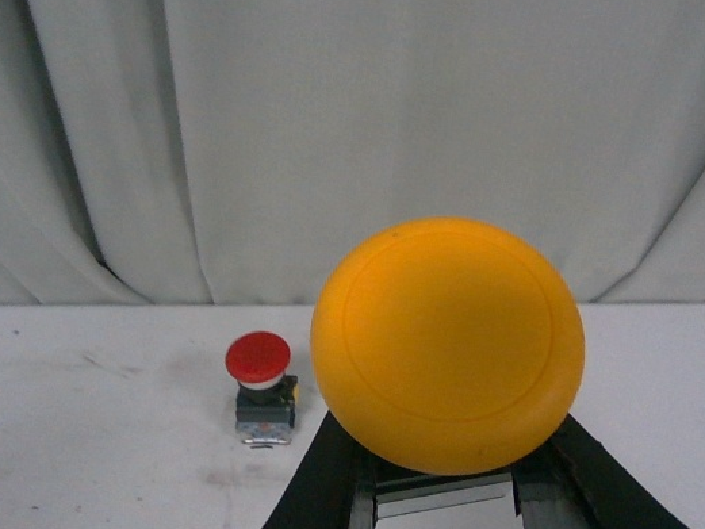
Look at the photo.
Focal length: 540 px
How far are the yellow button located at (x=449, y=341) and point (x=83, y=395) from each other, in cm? 38.2
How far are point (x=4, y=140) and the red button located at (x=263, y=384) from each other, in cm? 20.3
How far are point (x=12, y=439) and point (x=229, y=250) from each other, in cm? 18.5
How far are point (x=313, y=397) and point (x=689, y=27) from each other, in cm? 32.3
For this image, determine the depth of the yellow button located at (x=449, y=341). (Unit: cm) 7.0
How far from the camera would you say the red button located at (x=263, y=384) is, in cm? 31.3
